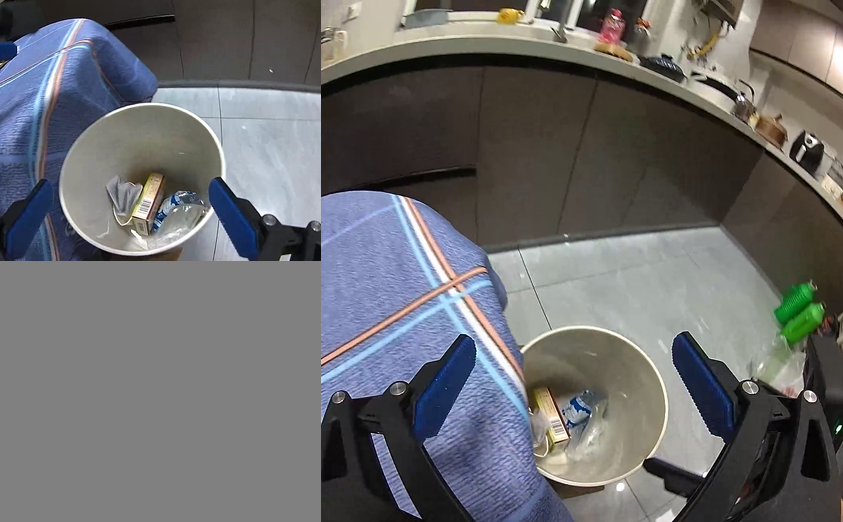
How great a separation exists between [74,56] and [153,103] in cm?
12.1

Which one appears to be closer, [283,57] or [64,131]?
[64,131]

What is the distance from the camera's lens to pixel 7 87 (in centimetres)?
20.5

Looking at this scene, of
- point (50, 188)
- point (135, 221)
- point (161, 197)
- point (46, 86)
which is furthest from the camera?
point (161, 197)

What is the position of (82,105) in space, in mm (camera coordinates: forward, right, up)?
(221, -94, 30)

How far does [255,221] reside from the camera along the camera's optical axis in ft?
0.23

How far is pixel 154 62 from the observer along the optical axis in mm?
888

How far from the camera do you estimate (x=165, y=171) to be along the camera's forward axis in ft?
1.22

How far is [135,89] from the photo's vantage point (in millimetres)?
355

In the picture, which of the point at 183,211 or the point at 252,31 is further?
the point at 252,31

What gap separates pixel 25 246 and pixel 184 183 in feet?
1.06

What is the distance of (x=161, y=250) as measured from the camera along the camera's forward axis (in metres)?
0.15

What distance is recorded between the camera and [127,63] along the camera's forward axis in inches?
12.66

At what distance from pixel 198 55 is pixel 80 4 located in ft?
1.90

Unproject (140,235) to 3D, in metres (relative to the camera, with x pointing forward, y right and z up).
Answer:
(0.348, -0.034, -0.211)

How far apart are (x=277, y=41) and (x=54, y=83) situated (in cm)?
86.6

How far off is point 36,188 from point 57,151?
12.3cm

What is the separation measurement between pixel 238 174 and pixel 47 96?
2.194 ft

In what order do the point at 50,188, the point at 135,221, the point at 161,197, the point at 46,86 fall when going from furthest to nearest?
the point at 161,197, the point at 135,221, the point at 46,86, the point at 50,188

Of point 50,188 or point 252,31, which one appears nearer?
point 50,188

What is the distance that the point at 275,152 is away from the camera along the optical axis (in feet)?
2.24

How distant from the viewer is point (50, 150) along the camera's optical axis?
0.19 meters

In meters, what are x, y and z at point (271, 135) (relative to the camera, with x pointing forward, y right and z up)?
(0.731, 0.482, -0.023)
